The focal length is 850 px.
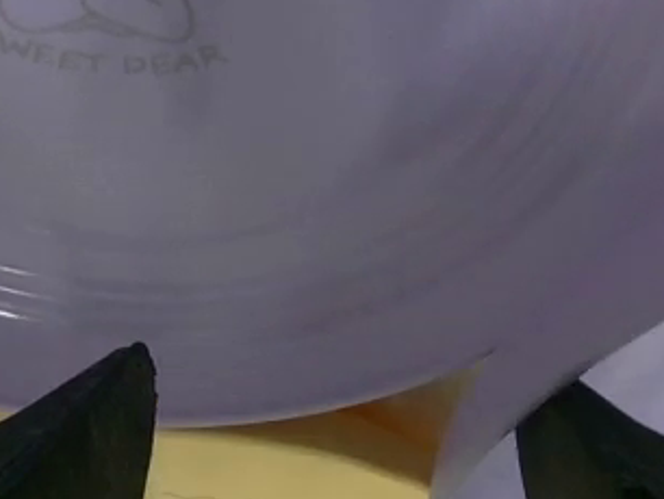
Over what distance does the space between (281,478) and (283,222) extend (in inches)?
4.49

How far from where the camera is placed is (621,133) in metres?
0.144

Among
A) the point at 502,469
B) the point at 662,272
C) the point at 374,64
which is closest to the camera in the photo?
the point at 662,272

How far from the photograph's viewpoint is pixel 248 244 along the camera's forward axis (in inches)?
6.91

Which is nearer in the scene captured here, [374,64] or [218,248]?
[374,64]

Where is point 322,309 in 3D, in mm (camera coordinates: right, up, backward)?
(-2, -13, -184)

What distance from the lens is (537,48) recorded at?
137 millimetres

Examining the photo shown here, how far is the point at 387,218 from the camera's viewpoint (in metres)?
0.168

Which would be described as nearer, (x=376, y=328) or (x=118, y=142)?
(x=118, y=142)

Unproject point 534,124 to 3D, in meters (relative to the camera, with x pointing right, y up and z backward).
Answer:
(0.036, 0.022, -0.149)

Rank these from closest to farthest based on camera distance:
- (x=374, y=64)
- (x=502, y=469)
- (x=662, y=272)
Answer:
(x=662, y=272)
(x=374, y=64)
(x=502, y=469)

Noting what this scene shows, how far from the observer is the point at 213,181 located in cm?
16.3

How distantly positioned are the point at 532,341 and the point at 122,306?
0.095 meters

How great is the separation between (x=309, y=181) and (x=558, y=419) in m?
0.070

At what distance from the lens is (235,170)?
161 millimetres

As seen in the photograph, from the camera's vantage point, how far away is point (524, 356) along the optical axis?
0.426ft

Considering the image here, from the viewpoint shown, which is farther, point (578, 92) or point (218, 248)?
point (218, 248)

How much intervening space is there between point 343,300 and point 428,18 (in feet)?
0.224

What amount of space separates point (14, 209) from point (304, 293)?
6.0cm

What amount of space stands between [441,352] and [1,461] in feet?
0.314

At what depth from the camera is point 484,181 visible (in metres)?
0.159

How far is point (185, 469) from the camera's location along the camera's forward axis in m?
0.252

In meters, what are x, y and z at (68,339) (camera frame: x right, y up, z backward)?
(-0.057, -0.020, -0.187)
